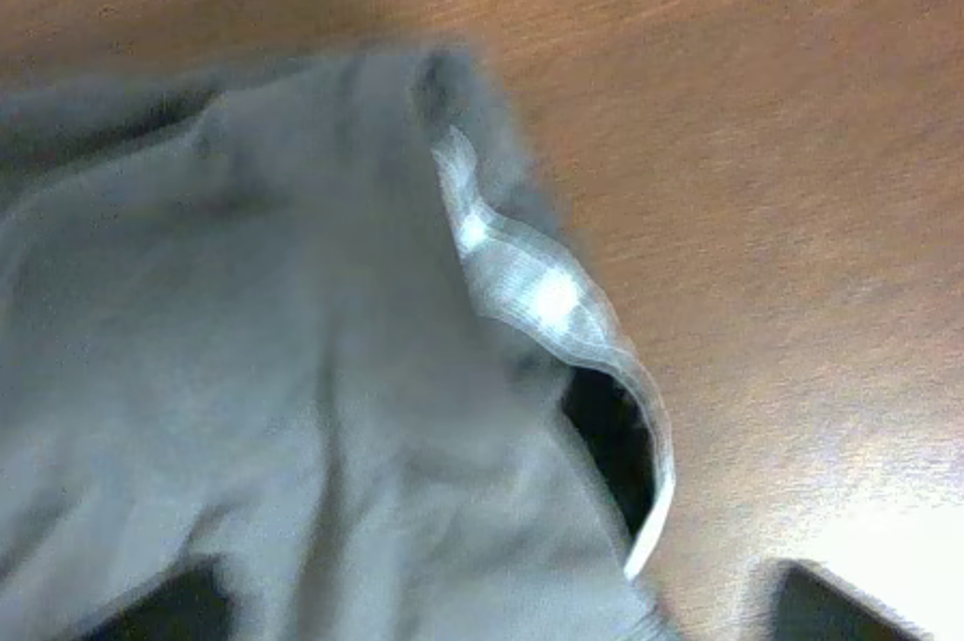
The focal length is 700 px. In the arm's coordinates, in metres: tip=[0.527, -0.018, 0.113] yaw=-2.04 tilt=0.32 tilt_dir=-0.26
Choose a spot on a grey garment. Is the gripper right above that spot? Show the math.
Grey garment: at (171, 364)
Going straight down, the gripper lands at: (524, 415)
Error right in the image: about -0.102 m
Error up in the image: about 0.013 m
Image right, in the arm's axes = (cos(yaw), sin(yaw)) = (cos(-2.04), sin(-2.04)) = (-0.452, -0.892)
Image up, in the arm's axes = (-sin(yaw), cos(yaw)) = (0.892, -0.452)
Move = error right * image right + error up * image up = -0.102 * (-0.452, -0.892) + 0.013 * (0.892, -0.452) = (0.058, 0.085) m
Goal = tip + move = (0.527, -0.018) + (0.058, 0.085) = (0.585, 0.067) m
Distance to move = sqrt(0.058^2 + 0.085^2) = 0.103 m
Lined up (within 0.02 m)? 0.103 >= 0.02, so no
